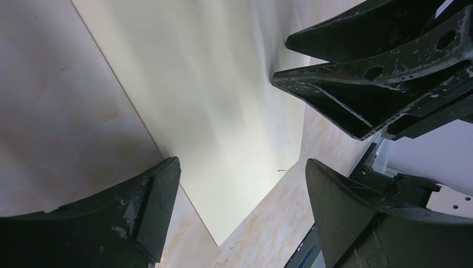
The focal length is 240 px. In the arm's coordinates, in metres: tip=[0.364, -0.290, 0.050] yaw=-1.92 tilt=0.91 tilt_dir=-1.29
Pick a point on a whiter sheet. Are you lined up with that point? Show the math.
Whiter sheet: pixel (196, 52)
Where the gripper would land if it went straight down: (206, 149)
Error right in the image ≈ -0.007 m
Error up in the image ≈ 0.066 m
Image right, in the arm's axes = (cos(yaw), sin(yaw)) = (cos(-1.92), sin(-1.92)) = (-0.342, -0.940)
Image up, in the arm's axes = (-sin(yaw), cos(yaw)) = (0.940, -0.342)
Move = error right × image right + error up × image up = -0.007 × (-0.342, -0.940) + 0.066 × (0.940, -0.342) = (0.064, -0.016) m
Goal = tip + move = (0.364, -0.290) + (0.064, -0.016) = (0.428, -0.306) m
Length of the move = √(0.064² + (-0.016)²) = 0.066 m
Lined up (within 0.02 m)? 0.066 ≥ 0.02, so no
